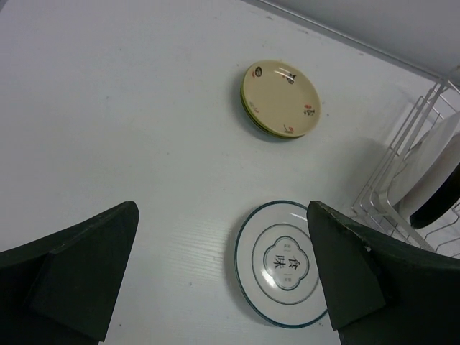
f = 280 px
The true width of the tan plate @ (282, 98) is 5.7 inches.
Between the rack @ (440, 237) and the white plate @ (275, 262), the lens is nearest to the white plate.
The Euclidean distance from the rack @ (440, 237) to the white plate @ (275, 262) measures 14.0 inches.
In camera coordinates, the tan plate @ (282, 98) has a depth of 19.2 inches.
